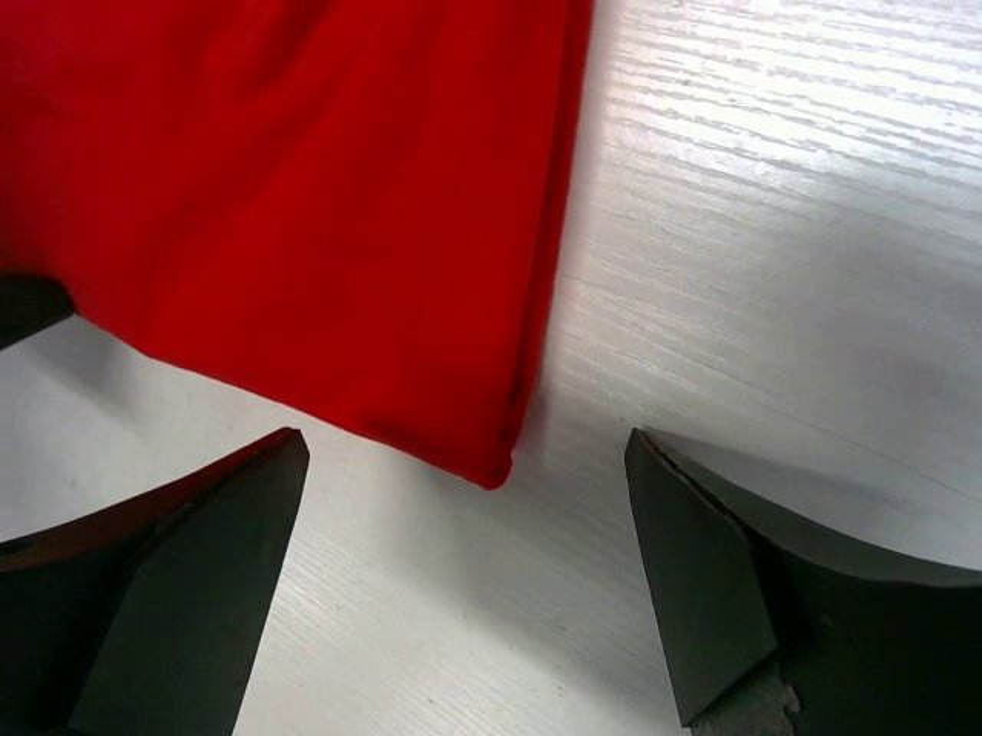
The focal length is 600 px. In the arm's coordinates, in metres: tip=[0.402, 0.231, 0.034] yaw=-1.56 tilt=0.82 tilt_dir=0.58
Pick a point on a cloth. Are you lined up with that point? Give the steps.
Cloth: pixel (301, 198)
Where the gripper would land if lowered straight down: (497, 427)
Error right in the image ≈ -0.060 m
Error up in the image ≈ 0.061 m
Image right, in the arm's axes = (cos(yaw), sin(yaw)) = (cos(-1.56), sin(-1.56)) = (0.011, -1.000)
Image up, in the arm's axes = (-sin(yaw), cos(yaw)) = (1.000, 0.011)
Move = error right · image right + error up · image up = -0.060 · (0.011, -1.000) + 0.061 · (1.000, 0.011) = (0.060, 0.061) m
Target = tip + move = (0.402, 0.231) + (0.060, 0.061) = (0.462, 0.292) m
Length of the move = √(0.060² + 0.061²) = 0.086 m
Lined up (within 0.02 m)? 0.086 ≥ 0.02, so no
